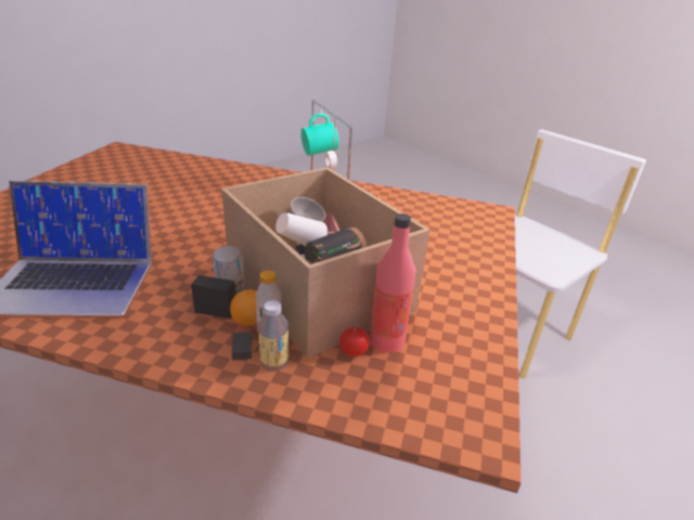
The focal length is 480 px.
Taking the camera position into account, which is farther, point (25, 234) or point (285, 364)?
point (25, 234)

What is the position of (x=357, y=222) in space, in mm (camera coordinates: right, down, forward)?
(26, -96, 1236)

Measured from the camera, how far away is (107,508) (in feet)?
4.64

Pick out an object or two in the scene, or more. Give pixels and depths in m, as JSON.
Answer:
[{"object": "can", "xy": [230, 265], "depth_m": 1.072}, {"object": "laptop", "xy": [77, 249], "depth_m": 1.216}, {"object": "box", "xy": [213, 296], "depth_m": 1.056}, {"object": "mug", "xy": [319, 137], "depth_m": 1.477}]

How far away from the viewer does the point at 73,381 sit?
5.950ft

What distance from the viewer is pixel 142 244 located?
1.22m

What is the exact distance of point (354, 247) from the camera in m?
1.03

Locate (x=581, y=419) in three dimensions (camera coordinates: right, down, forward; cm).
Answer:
(87.2, 59.4, 179.6)

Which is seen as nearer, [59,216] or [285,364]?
[285,364]

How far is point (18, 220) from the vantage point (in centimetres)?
118.9

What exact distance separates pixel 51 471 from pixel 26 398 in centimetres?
36.9

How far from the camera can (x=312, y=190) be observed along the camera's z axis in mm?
1295

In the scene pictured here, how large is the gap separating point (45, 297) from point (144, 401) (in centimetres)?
79.2

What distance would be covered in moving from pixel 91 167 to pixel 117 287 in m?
0.84

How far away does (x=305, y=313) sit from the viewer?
3.086 ft

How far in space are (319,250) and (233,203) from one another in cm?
25.5

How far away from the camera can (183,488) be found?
1482mm

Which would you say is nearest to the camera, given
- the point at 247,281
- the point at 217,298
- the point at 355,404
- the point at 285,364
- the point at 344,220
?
the point at 355,404
